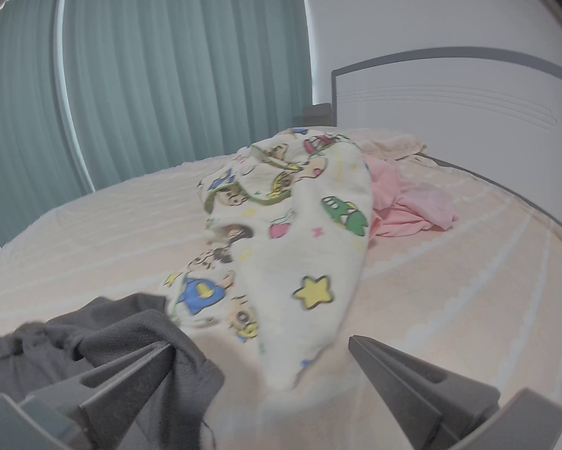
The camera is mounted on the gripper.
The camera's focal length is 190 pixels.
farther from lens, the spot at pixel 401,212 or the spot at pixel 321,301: spot at pixel 401,212
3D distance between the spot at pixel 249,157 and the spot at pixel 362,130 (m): 0.537
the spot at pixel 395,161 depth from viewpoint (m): 0.627
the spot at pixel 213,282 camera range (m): 0.145
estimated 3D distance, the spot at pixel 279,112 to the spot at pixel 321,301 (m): 1.573
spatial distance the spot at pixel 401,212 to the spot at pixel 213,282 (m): 0.261
